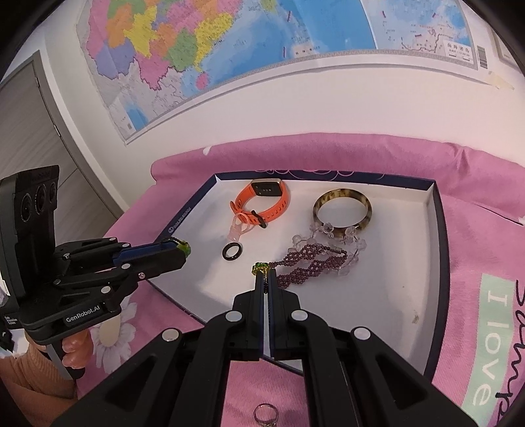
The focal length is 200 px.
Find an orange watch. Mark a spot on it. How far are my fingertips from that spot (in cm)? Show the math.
Where the fingertips would meet: pixel (265, 283), depth ~ 12.9 cm
Orange watch: pixel (274, 187), depth ~ 23.9 cm
Forward = object depth - fingertip depth = 23.9 - 12.9 = 11.0 cm
Right of the fingertips ~ 1.2 cm
Down from the fingertips ~ -8.4 cm
Distance = sqrt(forward**2 + right**2 + down**2) = sqrt(11.0**2 + 1.2**2 + (-8.4)**2) = 13.9 cm
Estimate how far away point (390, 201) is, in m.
0.18
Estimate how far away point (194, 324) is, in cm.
16.9
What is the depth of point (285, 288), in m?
0.17
